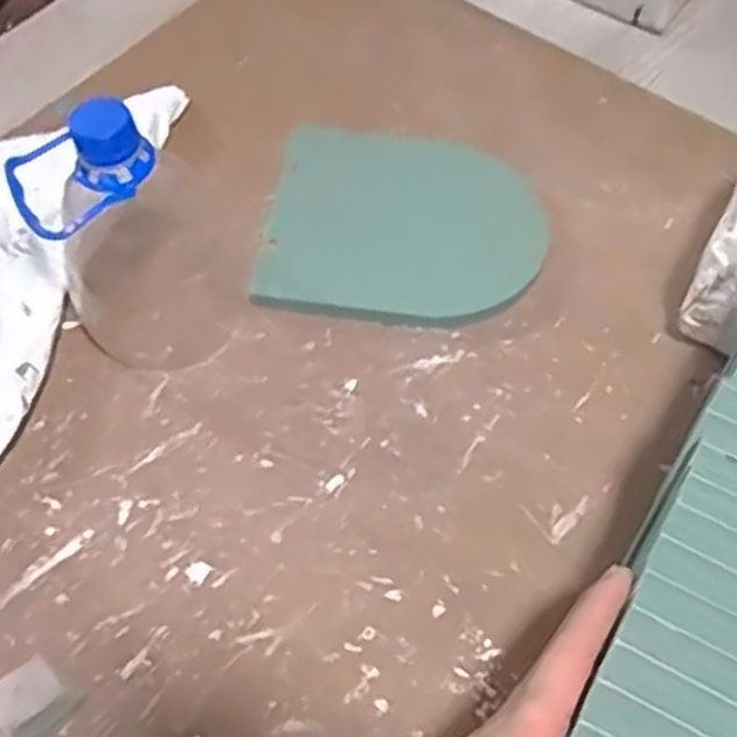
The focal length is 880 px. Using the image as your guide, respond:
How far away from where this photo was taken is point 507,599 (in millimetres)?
432

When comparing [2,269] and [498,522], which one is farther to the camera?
[2,269]

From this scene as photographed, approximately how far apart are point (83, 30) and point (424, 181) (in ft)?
1.033

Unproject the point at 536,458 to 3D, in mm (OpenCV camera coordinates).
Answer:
(93, 50, 477)

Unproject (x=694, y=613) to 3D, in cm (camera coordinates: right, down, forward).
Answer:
(11.8, 8.9, 30.7)

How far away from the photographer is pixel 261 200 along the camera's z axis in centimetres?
58.2

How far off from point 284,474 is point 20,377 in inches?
5.99

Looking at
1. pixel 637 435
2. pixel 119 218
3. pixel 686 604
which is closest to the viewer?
pixel 686 604

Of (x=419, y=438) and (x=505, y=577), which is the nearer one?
(x=505, y=577)

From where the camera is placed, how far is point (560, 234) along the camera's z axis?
0.564m

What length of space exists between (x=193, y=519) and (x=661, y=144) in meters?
0.395

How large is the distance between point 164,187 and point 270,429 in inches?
7.66

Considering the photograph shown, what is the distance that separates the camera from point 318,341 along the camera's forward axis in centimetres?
52.5

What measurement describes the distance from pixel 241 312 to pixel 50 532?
16.6 cm

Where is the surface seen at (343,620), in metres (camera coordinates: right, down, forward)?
(-0.012, 0.126, 0.429)

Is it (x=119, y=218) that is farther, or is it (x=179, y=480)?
(x=119, y=218)

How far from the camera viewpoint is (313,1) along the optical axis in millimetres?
701

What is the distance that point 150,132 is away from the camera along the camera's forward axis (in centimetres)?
60.0

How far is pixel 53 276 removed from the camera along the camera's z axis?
0.523 m

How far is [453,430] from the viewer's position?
1.599ft

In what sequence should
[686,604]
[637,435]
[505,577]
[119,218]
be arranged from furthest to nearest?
[119,218], [637,435], [505,577], [686,604]

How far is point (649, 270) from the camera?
0.547 m

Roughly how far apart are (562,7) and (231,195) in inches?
12.46
